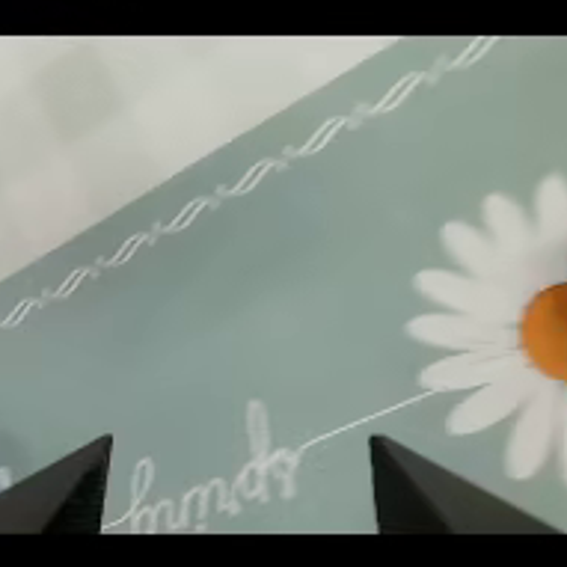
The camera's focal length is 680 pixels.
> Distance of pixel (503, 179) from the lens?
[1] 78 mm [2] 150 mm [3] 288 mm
3
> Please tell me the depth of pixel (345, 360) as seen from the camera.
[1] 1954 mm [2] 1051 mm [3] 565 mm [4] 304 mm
4
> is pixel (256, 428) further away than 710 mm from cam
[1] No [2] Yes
1
